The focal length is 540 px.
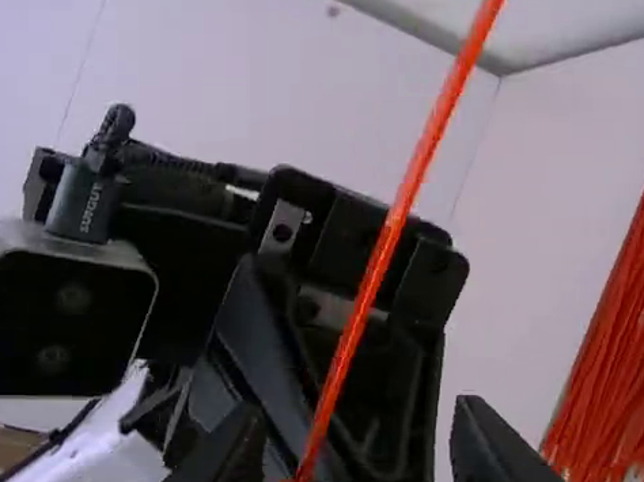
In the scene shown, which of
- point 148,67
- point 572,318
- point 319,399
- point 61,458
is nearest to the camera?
point 319,399

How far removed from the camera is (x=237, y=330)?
14.4 cm

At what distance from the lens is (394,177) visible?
0.86 meters

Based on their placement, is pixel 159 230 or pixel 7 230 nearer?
pixel 7 230

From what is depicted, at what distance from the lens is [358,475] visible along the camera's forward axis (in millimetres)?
104

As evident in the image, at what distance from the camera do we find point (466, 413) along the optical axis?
8.5cm

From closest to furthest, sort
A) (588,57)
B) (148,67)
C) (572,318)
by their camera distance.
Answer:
(572,318) < (588,57) < (148,67)

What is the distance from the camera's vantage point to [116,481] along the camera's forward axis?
0.893ft

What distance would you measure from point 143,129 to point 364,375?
0.71 meters

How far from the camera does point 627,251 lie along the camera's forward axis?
18.91 inches

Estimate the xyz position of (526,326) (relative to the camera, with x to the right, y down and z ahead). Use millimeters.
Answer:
(236, 99, 602)

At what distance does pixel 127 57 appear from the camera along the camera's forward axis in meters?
0.76

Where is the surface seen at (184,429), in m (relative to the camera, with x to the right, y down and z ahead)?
(-0.041, 0.057, 0.163)

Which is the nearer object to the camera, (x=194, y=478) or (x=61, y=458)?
(x=194, y=478)

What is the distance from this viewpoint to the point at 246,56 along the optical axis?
795 millimetres

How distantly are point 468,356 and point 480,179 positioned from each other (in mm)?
287

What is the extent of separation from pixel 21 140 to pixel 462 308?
65.8 cm

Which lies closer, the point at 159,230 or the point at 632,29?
the point at 159,230

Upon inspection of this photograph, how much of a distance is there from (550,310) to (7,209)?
723 millimetres

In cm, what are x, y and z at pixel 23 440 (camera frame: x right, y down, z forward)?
(-125.8, 84.5, 233.1)

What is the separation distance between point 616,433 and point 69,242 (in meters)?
0.46

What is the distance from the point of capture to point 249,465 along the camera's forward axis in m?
0.08

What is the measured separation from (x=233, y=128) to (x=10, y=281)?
69.7cm
